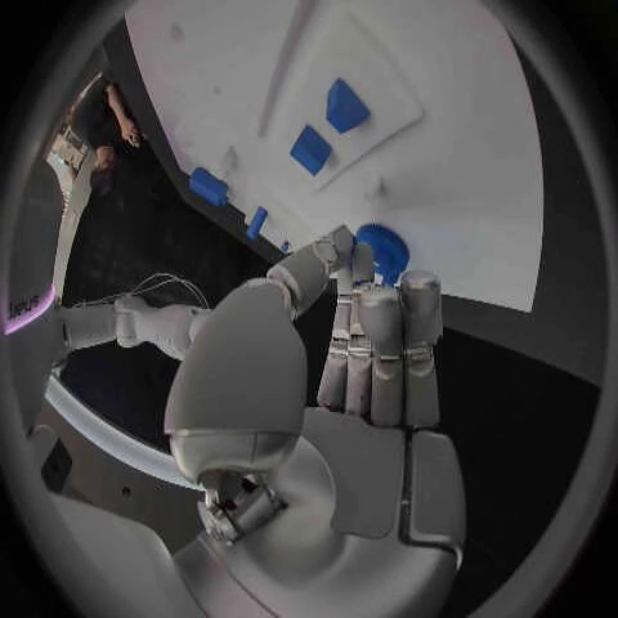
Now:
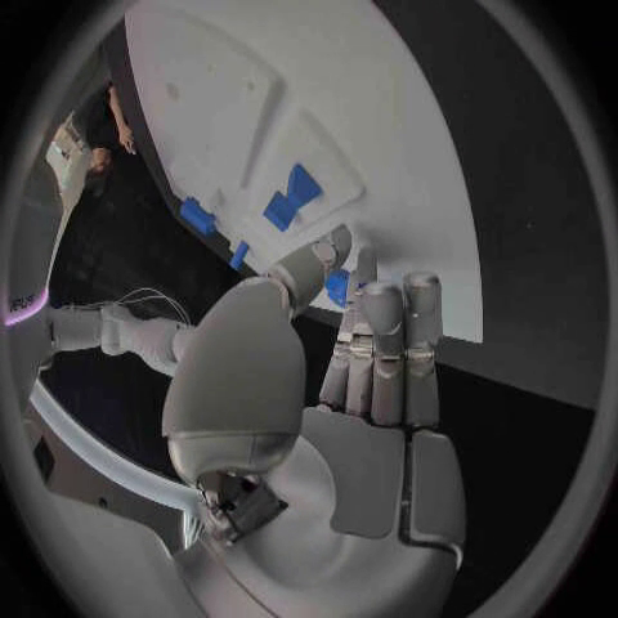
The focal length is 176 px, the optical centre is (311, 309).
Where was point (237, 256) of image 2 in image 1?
[253, 227]
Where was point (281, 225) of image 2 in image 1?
[314, 165]
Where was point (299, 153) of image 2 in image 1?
[341, 67]
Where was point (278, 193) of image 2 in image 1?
[308, 128]
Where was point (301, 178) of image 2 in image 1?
[344, 97]
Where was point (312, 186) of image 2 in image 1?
[357, 107]
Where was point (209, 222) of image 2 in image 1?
[220, 192]
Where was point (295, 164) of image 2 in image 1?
[336, 80]
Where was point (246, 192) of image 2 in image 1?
[265, 142]
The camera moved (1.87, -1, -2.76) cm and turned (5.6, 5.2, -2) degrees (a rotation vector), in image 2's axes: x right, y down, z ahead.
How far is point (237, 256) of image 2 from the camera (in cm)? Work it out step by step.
Match in image 1: (253, 227)
Lens distortion: too large to triangulate
Estimated depth: about 24.7 cm
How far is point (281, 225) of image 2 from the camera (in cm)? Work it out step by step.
Match in image 1: (314, 165)
Lens distortion: too large to triangulate
Estimated depth: about 12.9 cm
